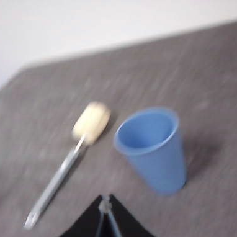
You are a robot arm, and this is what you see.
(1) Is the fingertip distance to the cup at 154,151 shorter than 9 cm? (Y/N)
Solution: N
